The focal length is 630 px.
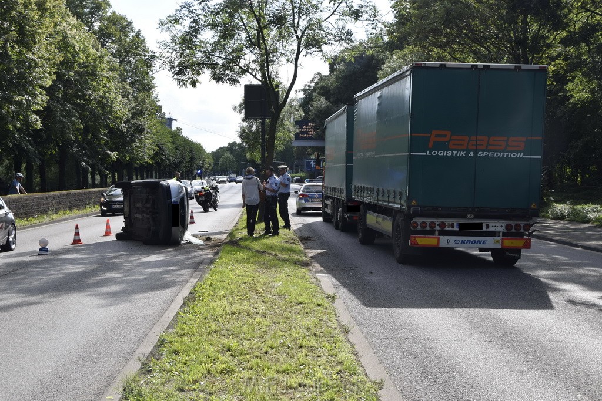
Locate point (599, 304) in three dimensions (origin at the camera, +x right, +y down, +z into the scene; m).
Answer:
(4.03, 1.41, 8.49)

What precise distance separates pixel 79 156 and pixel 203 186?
511 inches

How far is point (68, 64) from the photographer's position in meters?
35.3

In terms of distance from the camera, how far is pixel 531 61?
1080 inches

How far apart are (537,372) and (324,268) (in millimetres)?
6357

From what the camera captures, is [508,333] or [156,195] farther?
[156,195]

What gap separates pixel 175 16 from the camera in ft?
64.1

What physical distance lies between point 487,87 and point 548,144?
23842 mm

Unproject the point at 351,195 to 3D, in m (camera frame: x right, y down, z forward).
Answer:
(1.42, -0.15, 17.55)

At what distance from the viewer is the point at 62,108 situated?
34.0 m

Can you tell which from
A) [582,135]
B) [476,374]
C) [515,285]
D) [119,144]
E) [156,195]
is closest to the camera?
[476,374]

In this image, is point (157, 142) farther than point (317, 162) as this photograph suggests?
Yes

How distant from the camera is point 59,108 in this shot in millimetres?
33625

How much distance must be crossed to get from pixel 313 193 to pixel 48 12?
47.3 feet

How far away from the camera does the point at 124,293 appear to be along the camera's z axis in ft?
29.0

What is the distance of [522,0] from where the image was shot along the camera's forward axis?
23.5 meters

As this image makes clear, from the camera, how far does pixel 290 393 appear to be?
4445 millimetres

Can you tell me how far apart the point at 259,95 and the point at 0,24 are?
10497 millimetres

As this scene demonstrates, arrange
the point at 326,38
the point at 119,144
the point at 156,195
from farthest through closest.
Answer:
the point at 119,144, the point at 326,38, the point at 156,195

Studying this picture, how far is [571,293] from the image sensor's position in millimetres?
9281

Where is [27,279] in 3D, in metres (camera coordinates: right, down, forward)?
(-4.40, 1.28, 10.11)

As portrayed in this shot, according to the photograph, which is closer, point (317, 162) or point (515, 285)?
point (515, 285)

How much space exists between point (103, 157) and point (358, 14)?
28410 mm
